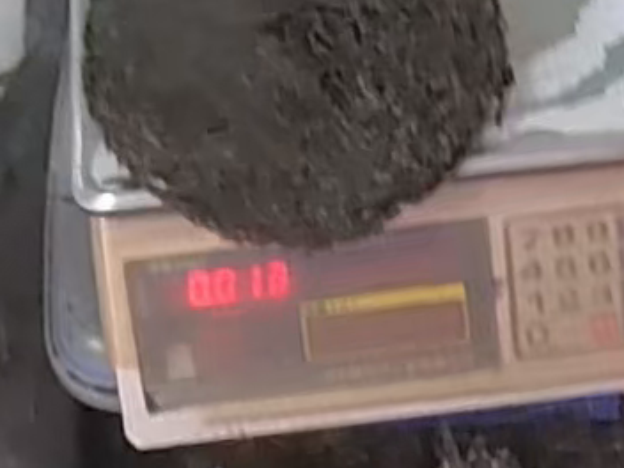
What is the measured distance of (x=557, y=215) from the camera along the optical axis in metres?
0.543

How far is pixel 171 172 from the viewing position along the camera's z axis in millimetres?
492

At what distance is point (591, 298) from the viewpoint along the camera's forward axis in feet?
1.825

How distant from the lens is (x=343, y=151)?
0.498 metres

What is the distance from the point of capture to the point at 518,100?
0.525 m

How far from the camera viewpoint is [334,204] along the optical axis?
0.491 m

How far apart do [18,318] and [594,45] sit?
0.361 metres

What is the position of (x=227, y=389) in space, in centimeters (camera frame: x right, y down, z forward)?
(-4.2, 7.7, 55.4)

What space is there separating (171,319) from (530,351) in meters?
0.183

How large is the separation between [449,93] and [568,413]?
0.789ft

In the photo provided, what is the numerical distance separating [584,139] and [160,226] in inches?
8.25

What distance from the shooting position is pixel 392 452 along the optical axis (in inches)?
27.23

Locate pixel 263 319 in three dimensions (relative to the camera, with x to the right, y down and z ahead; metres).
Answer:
(-0.024, 0.042, 0.546)

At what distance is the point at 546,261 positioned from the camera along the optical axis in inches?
21.61

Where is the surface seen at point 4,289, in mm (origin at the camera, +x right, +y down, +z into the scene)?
(-182, 32, 649)

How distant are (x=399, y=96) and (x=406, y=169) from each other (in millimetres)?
37

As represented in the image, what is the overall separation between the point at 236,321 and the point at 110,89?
131 millimetres

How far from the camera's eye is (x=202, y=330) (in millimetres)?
545
